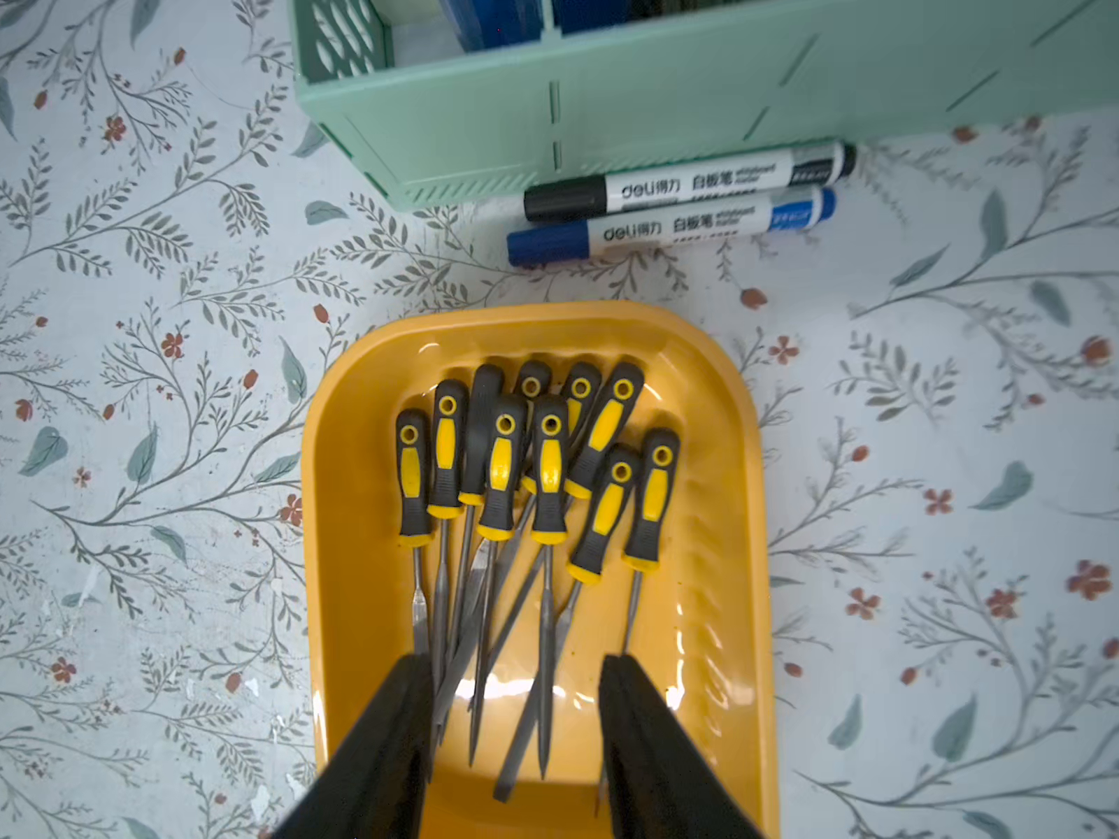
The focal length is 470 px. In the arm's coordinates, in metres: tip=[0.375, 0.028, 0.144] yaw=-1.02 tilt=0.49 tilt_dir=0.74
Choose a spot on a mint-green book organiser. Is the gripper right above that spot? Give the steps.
Mint-green book organiser: pixel (759, 74)
Spot straight below the gripper: (551, 534)
Gap right in the picture ≈ 0.072 m
Gap up in the picture ≈ 0.160 m
Picture right, in the arm's axes = (cos(yaw), sin(yaw)) = (cos(-1.02), sin(-1.02)) = (0.523, -0.852)
Picture up, in the arm's axes = (-sin(yaw), cos(yaw)) = (0.852, 0.523)
Move = gap right × picture right + gap up × picture up = 0.072 × (0.523, -0.852) + 0.160 × (0.852, 0.523) = (0.174, 0.022) m
Target = tip + move = (0.375, 0.028) + (0.174, 0.022) = (0.549, 0.050) m
Distance to move = √(0.174² + 0.022²) = 0.175 m
Lined up (within 0.02 m)? 0.175 ≥ 0.02, so no
